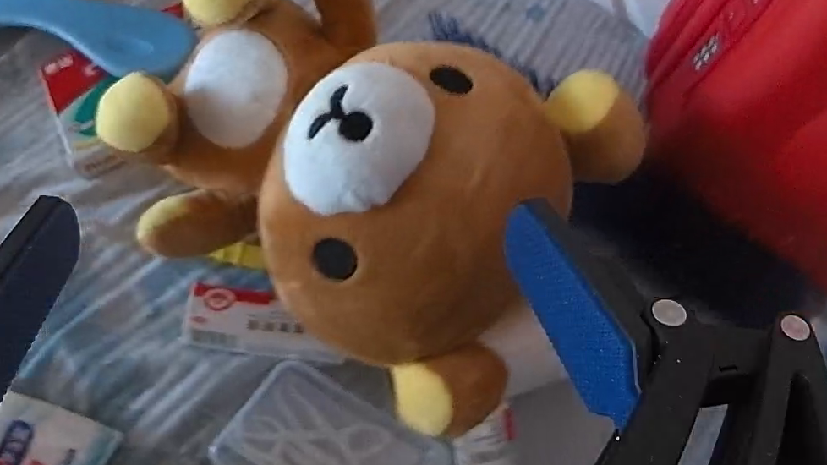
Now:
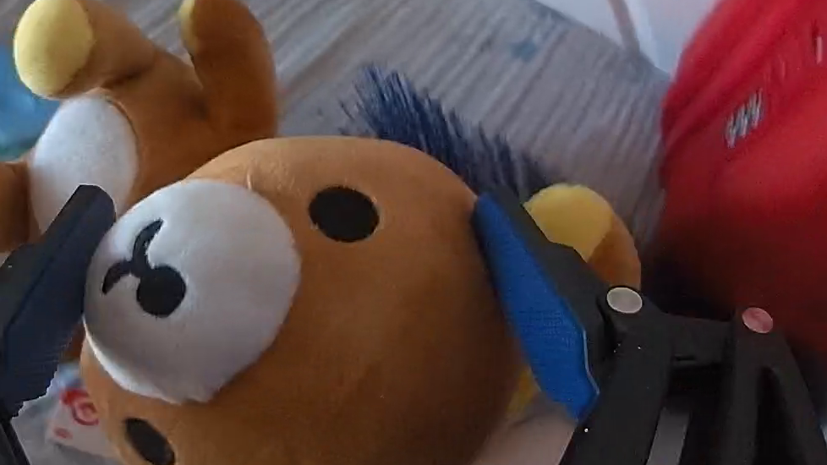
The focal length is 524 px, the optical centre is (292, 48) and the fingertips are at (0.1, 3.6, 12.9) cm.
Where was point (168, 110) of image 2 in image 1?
[299, 34]
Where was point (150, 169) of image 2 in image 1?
[298, 74]
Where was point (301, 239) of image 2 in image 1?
[431, 93]
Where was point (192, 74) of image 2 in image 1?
[310, 9]
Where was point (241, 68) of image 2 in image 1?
[355, 1]
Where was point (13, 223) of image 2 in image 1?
[178, 132]
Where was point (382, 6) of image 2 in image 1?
out of view
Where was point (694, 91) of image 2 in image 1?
[671, 40]
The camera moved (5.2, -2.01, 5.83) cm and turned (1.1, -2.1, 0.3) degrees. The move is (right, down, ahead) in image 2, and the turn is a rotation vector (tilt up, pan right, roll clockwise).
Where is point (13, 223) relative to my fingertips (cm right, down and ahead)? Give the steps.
Same point in image 1: (178, 132)
Lens distortion: too large to triangulate
Estimated depth ≈ 13.5 cm
Right of the camera ≈ -8.4 cm
Down from the camera ≈ 5.3 cm
Offset = (right, down, depth) - fingertips = (-8.4, 5.3, 13.5) - (0.1, 3.6, 12.9) = (-8.5, 1.7, 0.6) cm
Between the fingers? no
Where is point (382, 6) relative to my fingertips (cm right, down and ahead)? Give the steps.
Same point in image 1: out of view, so can't triangulate
Estimated depth ≈ 28.9 cm
Right of the camera = (x - centre x) · depth / focal length = (382 - 292) · 28.9 / 524 = 5.0 cm
Down from the camera = (y - centre y) · depth / focal length = (6 - 48) · 28.9 / 524 = -2.3 cm
Offset = (right, down, depth) - fingertips = (5.0, -2.3, 28.9) - (0.1, 3.6, 12.9) = (4.9, -5.9, 16.0) cm
Between the fingers? no
